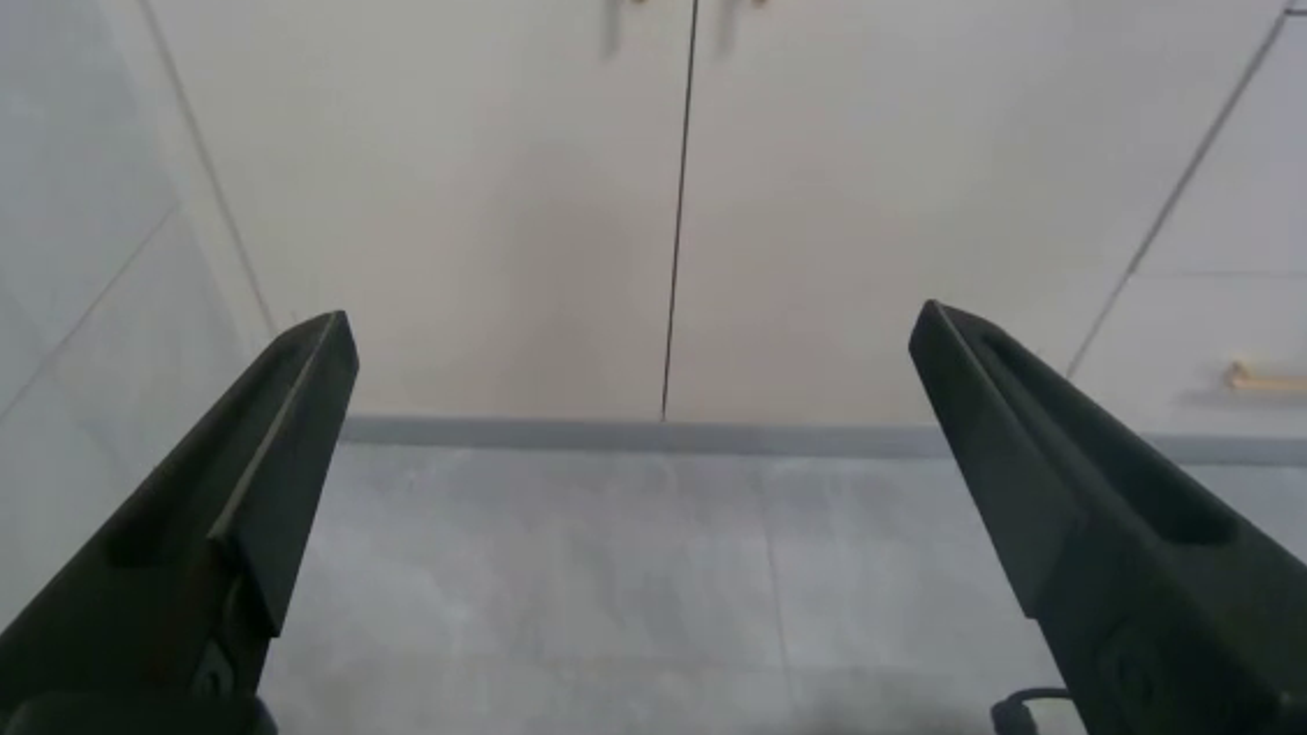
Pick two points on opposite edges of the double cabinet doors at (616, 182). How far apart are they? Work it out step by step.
True span ≈ 83.1 cm
Endpoints: (218, 182), (1176, 182)
Apparent span = 1176 - 218 = 958 px
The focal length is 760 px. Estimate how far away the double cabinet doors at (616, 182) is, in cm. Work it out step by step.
Distance from the camera = focal length · true span / apparent span = 760 · 83.1 / 958 = 65.9 cm
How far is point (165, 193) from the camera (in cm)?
64.3
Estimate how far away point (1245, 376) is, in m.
0.795
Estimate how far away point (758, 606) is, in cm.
84.1
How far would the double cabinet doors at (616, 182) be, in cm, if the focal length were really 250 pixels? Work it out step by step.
Distance from the camera = focal length · true span / apparent span = 250 · 83.1 / 958 = 21.7 cm
